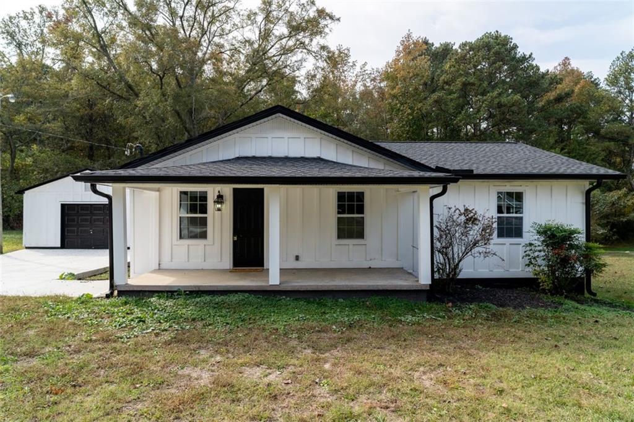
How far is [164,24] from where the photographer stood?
19.7 m

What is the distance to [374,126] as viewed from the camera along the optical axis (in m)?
25.6

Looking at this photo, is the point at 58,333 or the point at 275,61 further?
the point at 275,61

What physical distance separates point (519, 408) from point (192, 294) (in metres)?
5.47

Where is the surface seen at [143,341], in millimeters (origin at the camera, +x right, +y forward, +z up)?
(-2313, 4812, -1740)

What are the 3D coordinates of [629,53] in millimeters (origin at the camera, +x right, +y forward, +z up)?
(21689, 25094, 10920)

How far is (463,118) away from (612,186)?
394 inches

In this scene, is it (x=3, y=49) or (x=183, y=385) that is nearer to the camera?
(x=183, y=385)

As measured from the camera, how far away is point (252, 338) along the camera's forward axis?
4934 millimetres

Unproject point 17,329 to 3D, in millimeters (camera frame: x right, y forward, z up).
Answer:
(-4303, 5184, -1705)

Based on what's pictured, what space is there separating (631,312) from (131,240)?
403 inches

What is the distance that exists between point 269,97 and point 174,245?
15174 mm

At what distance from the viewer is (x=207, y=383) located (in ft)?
12.1

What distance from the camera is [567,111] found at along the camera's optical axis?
23.5 metres

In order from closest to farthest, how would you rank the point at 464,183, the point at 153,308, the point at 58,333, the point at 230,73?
the point at 58,333
the point at 153,308
the point at 464,183
the point at 230,73

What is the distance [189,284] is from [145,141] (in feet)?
51.9

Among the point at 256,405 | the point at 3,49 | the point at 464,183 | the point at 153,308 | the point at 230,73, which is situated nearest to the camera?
the point at 256,405

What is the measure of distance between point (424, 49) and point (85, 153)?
83.5ft

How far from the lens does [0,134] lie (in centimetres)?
2536

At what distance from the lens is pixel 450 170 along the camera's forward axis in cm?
729

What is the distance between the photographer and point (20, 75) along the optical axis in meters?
22.7

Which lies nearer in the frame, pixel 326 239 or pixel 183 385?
pixel 183 385

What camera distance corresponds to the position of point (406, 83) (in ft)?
80.7
